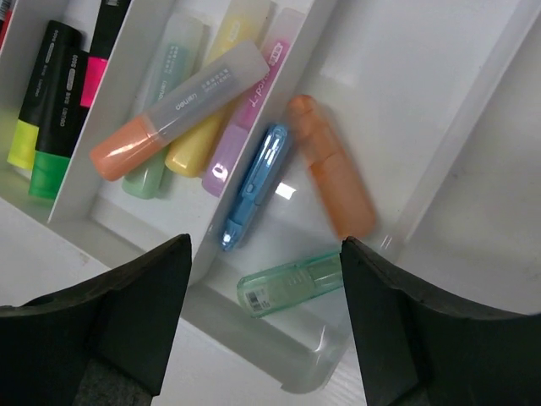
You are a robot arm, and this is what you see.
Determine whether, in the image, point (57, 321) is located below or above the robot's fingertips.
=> below
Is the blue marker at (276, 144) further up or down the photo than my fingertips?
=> up
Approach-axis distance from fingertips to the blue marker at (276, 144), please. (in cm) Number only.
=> 6.2
